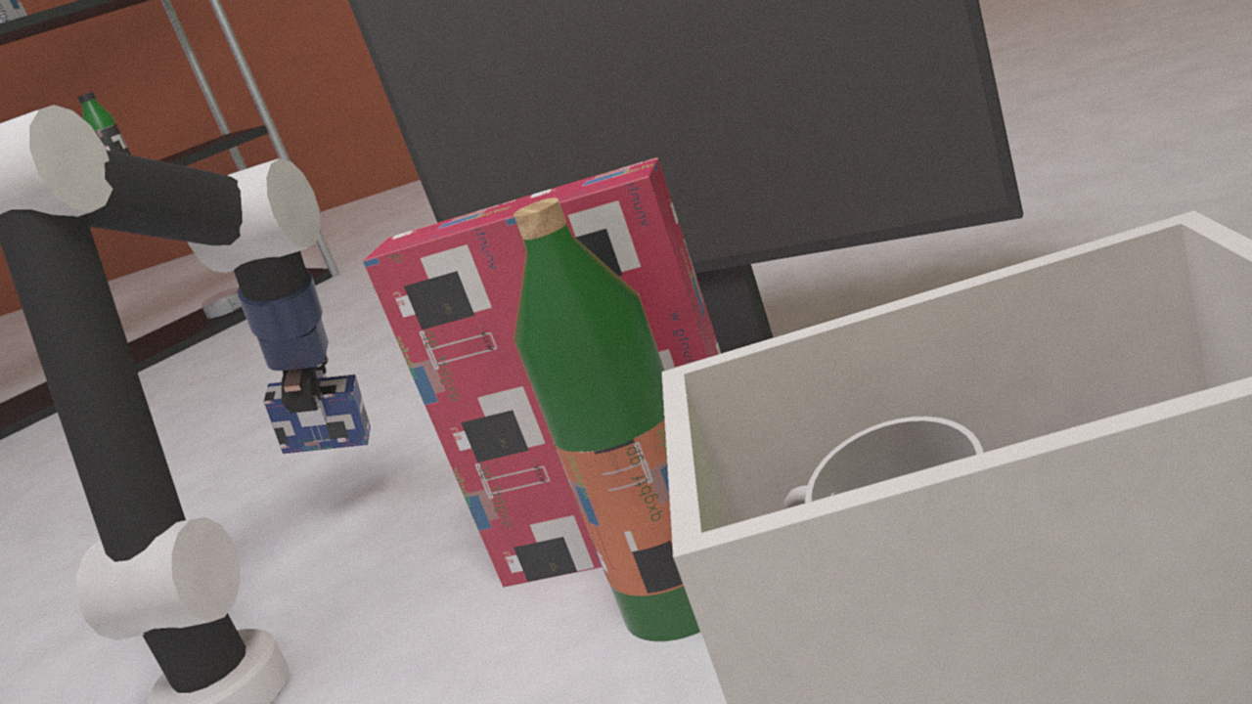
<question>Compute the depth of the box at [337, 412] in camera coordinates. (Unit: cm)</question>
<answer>110.6</answer>
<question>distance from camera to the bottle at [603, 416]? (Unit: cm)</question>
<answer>71.6</answer>
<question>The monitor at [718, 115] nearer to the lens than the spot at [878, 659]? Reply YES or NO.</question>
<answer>NO</answer>
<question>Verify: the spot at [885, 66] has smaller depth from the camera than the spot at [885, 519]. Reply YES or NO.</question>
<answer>NO</answer>
